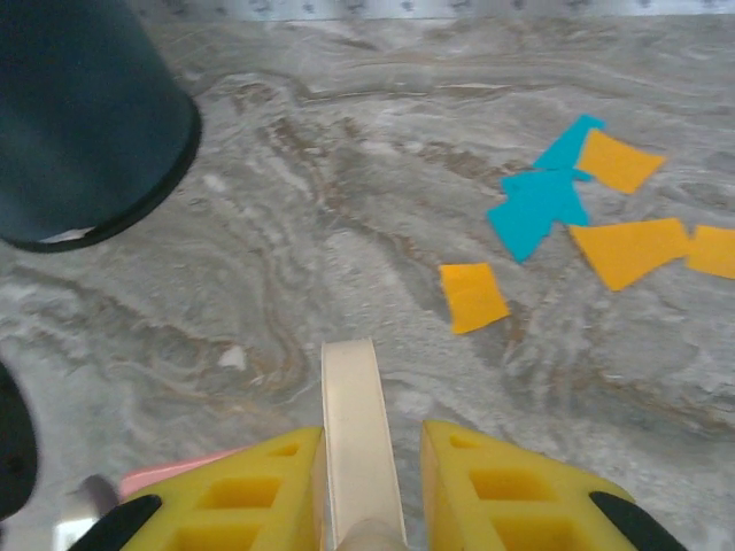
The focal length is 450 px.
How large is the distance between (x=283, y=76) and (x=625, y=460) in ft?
1.508

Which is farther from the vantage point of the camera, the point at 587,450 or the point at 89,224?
the point at 89,224

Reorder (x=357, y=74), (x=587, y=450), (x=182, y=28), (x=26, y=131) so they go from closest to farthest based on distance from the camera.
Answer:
(x=587, y=450)
(x=26, y=131)
(x=357, y=74)
(x=182, y=28)

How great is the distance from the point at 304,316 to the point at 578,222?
215 mm

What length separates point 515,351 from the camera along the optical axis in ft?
0.963

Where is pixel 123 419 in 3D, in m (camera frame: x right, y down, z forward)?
(-0.174, 0.102, 0.315)

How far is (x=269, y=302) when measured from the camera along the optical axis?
1.127 ft

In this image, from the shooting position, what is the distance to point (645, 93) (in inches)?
15.16

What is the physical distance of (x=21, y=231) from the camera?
386 mm

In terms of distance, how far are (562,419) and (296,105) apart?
1.216 ft

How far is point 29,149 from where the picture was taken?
32.4 cm

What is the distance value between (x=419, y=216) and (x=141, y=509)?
31.8cm

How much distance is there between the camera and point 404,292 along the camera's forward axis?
32.8 cm

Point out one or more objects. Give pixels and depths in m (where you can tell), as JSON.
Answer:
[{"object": "table", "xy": [345, 172], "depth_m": 0.396}, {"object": "brush", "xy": [350, 402]}]

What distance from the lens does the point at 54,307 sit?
375mm

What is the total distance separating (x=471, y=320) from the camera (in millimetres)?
309

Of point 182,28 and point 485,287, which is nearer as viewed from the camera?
point 485,287

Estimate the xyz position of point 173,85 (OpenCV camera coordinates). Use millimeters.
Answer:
(-189, -185, 432)
